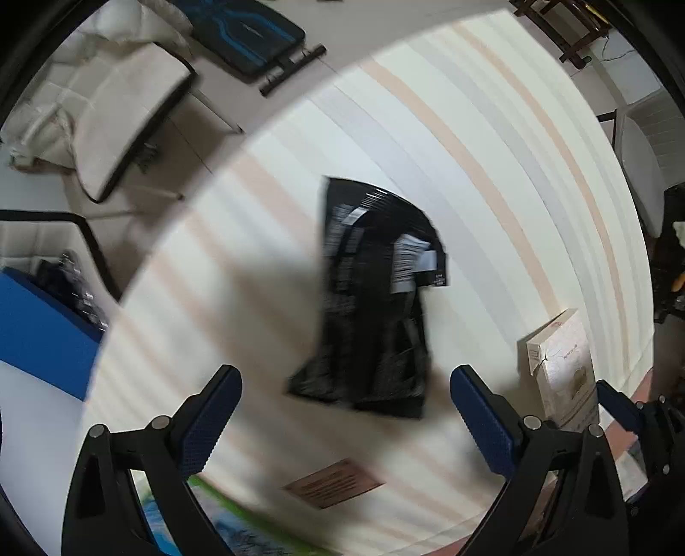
- closest between the small brown card at (334,488) and the black plastic pouch at (377,299): The black plastic pouch.
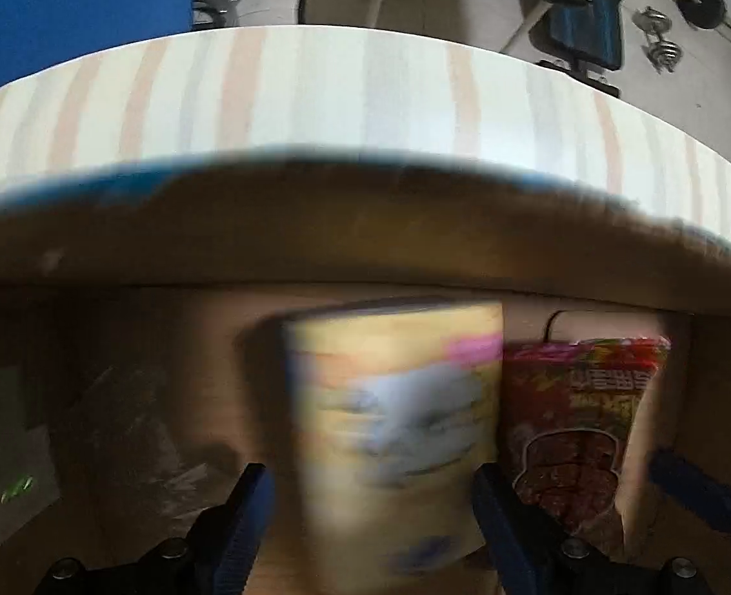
- closest between the yellow tissue pack at (400,437) and the cardboard box at (355,236): The cardboard box.
